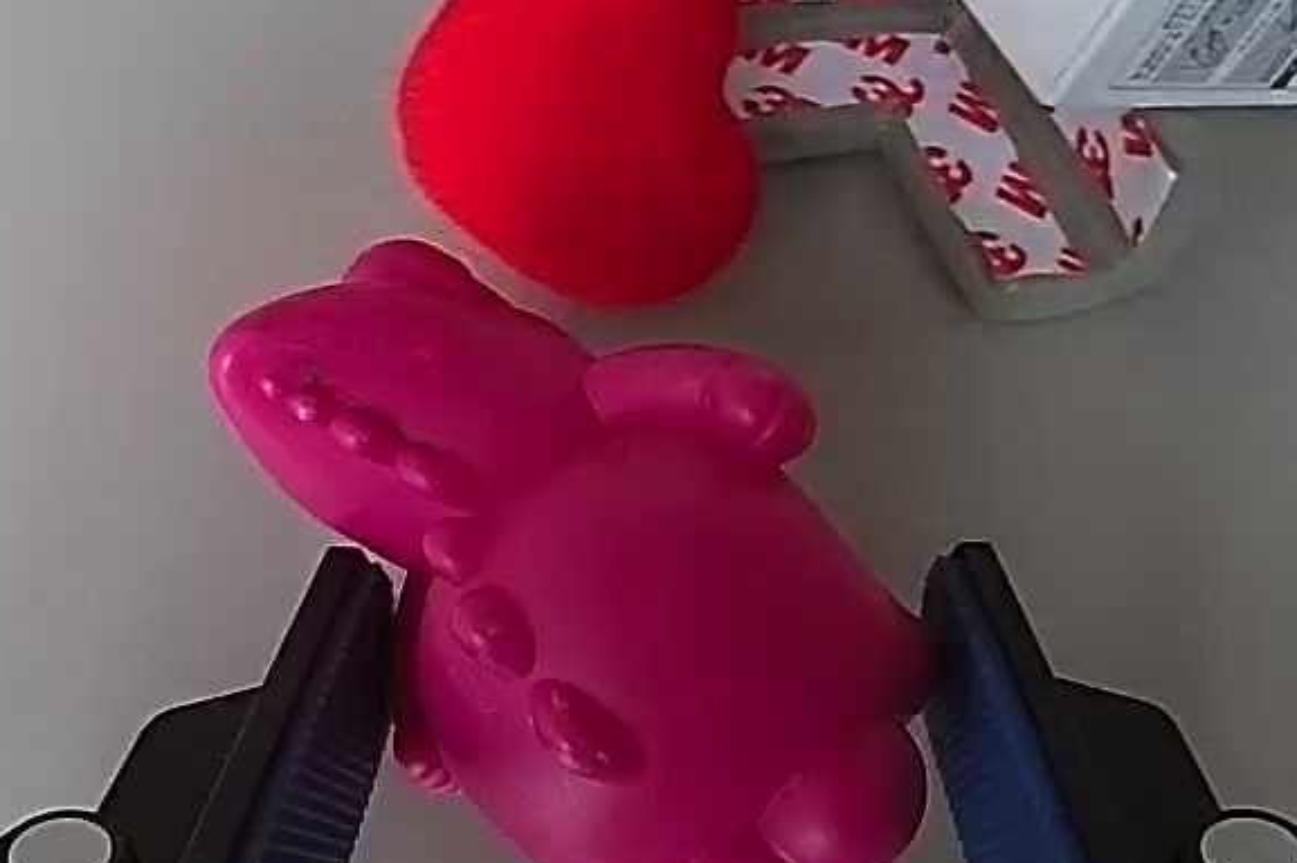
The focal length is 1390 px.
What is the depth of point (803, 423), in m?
0.111
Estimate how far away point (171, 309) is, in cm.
16.5
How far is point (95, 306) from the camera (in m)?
0.163
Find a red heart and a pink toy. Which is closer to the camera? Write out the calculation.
Red heart: at (565, 129), depth ≈ 15.1 cm
Pink toy: at (652, 666), depth ≈ 9.4 cm
Compare the depths: 9.4 < 15.1
Answer: pink toy
